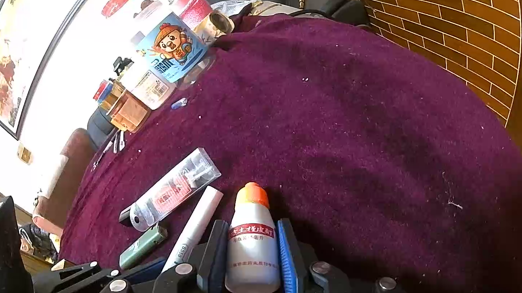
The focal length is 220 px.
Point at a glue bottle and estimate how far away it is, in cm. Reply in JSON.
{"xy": [253, 270], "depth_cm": 9.1}
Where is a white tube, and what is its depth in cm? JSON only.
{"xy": [205, 209], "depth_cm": 15.7}
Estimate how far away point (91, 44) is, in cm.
118.1
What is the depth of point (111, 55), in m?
1.291
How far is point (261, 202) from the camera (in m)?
0.126
